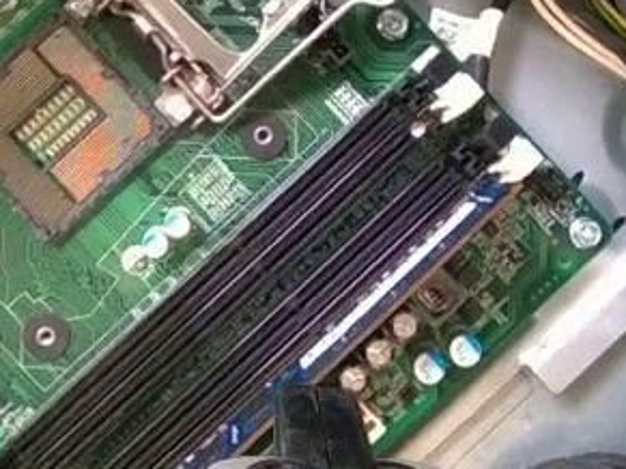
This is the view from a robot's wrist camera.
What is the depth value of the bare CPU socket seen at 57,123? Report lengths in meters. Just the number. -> 0.209
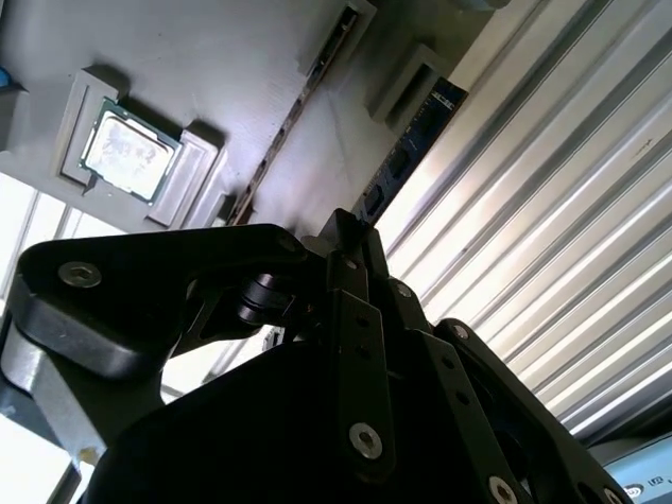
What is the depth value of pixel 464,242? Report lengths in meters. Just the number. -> 0.238
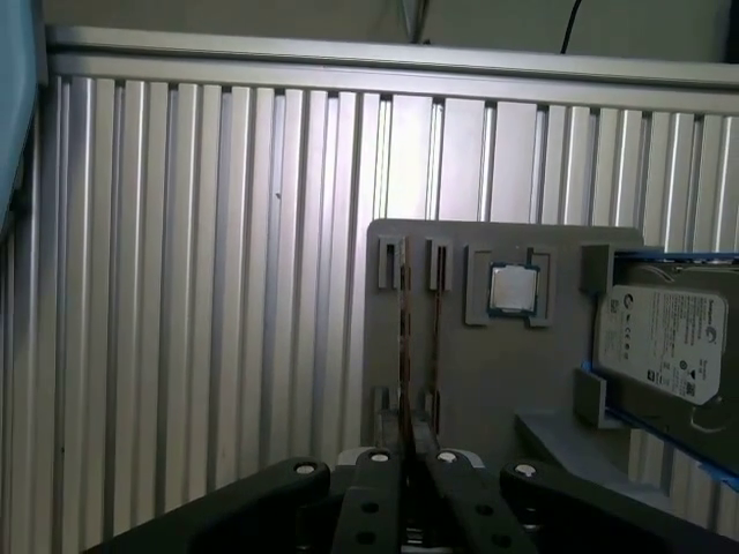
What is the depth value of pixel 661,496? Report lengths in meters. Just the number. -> 0.208
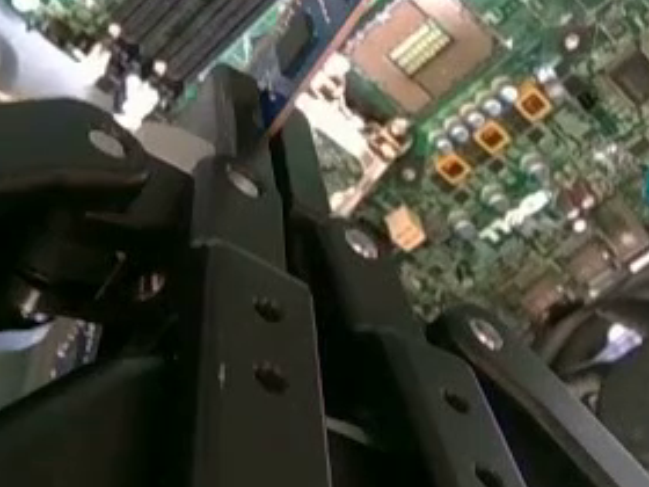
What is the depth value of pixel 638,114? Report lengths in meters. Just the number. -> 0.349
